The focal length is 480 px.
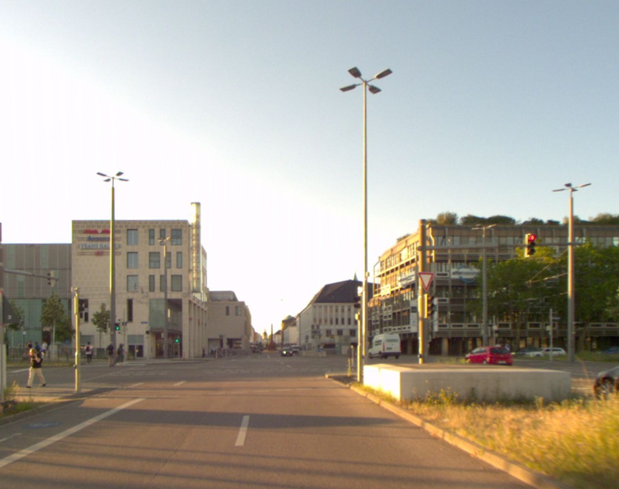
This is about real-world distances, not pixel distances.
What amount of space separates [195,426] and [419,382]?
495cm

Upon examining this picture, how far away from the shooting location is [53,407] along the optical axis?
11151 mm

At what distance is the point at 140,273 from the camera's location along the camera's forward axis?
70.7m

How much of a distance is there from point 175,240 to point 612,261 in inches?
2344

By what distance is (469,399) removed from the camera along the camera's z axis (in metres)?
10.5

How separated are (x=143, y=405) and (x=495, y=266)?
66.4 meters

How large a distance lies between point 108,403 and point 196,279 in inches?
2407

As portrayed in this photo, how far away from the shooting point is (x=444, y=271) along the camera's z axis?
3169 inches

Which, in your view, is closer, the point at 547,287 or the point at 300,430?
the point at 300,430

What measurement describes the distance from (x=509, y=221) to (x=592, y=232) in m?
12.6

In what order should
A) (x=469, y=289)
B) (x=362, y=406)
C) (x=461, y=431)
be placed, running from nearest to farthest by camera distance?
(x=461, y=431)
(x=362, y=406)
(x=469, y=289)

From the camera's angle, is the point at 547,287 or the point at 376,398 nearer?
the point at 376,398

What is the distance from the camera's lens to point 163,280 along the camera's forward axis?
234 feet

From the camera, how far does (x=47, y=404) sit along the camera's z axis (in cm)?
1205

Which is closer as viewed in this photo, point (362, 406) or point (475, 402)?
point (475, 402)

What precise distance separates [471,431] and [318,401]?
543 centimetres

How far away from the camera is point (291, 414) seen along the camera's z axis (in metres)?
10.4

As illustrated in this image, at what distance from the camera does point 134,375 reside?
24.6 metres

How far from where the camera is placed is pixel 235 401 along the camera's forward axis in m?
12.8

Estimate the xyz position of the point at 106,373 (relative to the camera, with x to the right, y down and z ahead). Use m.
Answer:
(-12.12, 7.47, 26.37)

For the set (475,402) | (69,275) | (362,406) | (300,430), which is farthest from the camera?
(69,275)

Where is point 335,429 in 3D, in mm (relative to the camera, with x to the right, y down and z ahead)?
(487, 3466, 8671)

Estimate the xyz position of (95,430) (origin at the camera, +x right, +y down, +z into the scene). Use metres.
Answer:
(-4.25, 3.61, 8.54)
